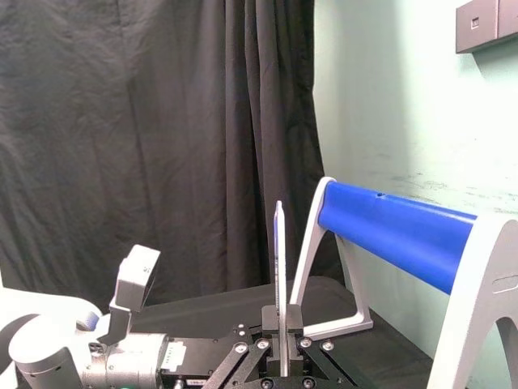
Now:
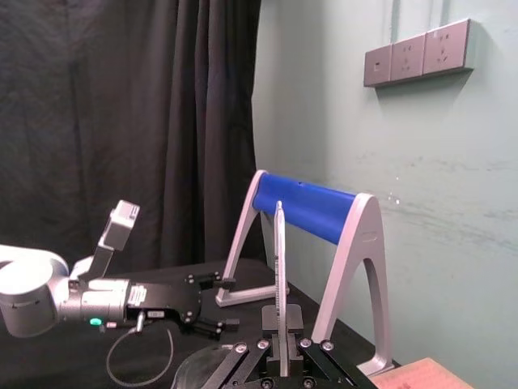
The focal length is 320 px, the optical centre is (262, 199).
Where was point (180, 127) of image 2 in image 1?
[237, 132]
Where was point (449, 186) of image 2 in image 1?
out of view
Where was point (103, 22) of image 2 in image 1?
[154, 34]
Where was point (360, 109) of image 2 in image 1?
[452, 84]
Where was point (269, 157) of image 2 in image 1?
[338, 153]
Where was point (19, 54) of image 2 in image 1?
[85, 80]
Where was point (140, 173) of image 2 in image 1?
[201, 185]
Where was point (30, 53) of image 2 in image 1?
[93, 77]
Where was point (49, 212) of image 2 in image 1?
[121, 229]
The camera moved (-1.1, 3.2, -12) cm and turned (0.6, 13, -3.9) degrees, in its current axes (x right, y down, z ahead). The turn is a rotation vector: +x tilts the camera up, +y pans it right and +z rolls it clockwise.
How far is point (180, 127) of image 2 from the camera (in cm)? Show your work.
In image 1: (237, 132)
Lens distortion: small
Without the rotation = (237, 132) rotated by (-0.6, -13, 3.9) degrees = (166, 129)
Shift in x = 166 - 180 = -14 px
Pixels from centre = 166 - 262 = -96 px
Depth = (focal length · move right - pixels from centre · move ahead) / shift = (320 · (-1.1) - (-96) · (-12)) / (-14) = (-352 - 1152) / (-14) = -1504 / (-14) = 107.4 cm
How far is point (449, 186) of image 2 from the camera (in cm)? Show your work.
In image 1: out of view, so can't triangulate
Depth ≈ 67.4 cm
